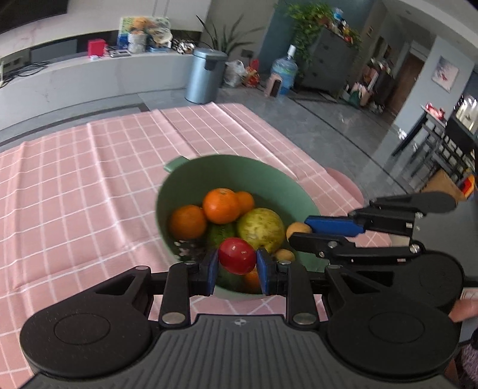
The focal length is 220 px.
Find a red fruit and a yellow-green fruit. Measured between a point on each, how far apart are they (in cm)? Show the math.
Red fruit: at (236, 254), depth ≈ 13.9 cm
Yellow-green fruit: at (261, 227), depth ≈ 25.5 cm
Difference in the image plane ≈ 2.7 cm
Depth difference = 25.5 − 13.9 = 11.6 cm
Total distance = √(difference in the image plane² + depth difference²) = √(2.7² + 11.6²) = 11.9 cm
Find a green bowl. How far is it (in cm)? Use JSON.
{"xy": [191, 179], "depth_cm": 27.5}
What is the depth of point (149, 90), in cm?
147.2
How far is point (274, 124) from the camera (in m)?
1.585
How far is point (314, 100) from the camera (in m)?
2.498
